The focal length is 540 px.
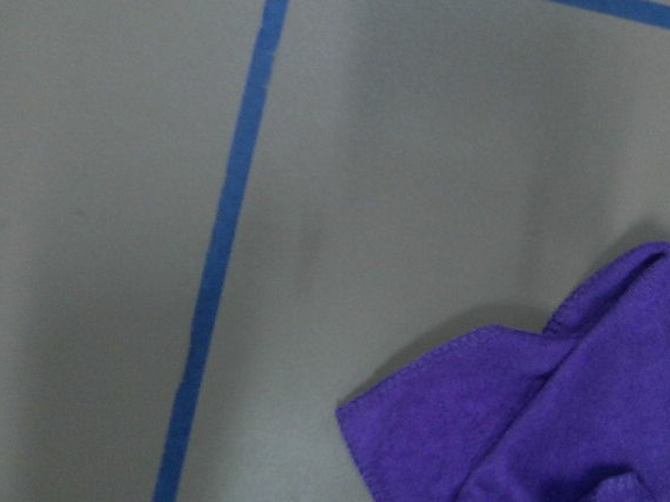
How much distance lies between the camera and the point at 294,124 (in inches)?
9.12

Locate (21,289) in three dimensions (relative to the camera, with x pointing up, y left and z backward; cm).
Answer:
(-1.7, 13.6, -23.8)

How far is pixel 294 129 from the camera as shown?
23.2 cm

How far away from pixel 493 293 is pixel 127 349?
0.536 ft

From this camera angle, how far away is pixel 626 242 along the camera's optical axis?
0.771 feet

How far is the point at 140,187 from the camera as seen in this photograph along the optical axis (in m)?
0.23

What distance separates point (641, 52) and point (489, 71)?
2.65 inches

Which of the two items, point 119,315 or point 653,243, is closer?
point 653,243

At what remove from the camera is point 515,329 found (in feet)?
0.74

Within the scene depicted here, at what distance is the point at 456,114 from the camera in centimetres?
23.1

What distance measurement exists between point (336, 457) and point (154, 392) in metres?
0.09

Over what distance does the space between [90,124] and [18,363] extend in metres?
0.11

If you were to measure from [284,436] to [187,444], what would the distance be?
0.04 m

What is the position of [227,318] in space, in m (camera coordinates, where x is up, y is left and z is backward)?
(-0.030, 0.047, -0.238)

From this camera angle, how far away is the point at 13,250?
237mm

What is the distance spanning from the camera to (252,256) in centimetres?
23.6

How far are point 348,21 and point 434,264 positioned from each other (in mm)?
111

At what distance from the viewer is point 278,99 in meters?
0.23

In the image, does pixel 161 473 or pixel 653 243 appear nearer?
pixel 653 243

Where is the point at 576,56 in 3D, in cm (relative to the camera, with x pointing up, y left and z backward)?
(8.4, -10.4, -22.8)
